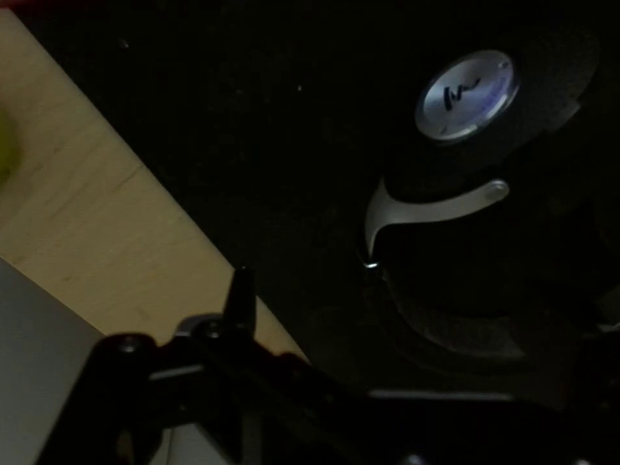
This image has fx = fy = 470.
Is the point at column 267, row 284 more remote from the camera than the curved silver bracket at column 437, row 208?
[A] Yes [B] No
A
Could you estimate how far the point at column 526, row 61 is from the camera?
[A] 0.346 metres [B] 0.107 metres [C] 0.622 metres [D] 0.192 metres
D
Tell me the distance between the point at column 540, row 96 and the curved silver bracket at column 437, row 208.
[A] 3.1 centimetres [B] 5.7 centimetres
B
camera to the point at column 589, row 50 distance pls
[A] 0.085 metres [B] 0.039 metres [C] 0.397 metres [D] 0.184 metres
D
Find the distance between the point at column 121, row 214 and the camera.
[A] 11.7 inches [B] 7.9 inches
A
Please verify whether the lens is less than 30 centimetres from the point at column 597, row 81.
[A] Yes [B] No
A
